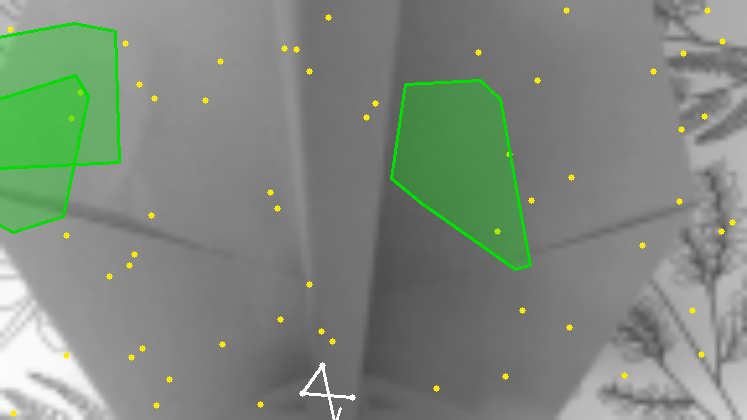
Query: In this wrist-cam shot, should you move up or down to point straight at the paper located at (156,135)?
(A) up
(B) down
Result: (A) up
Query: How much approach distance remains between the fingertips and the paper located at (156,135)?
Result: 0.007 metres
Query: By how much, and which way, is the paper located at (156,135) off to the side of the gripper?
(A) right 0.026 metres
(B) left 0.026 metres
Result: (B) left 0.026 metres
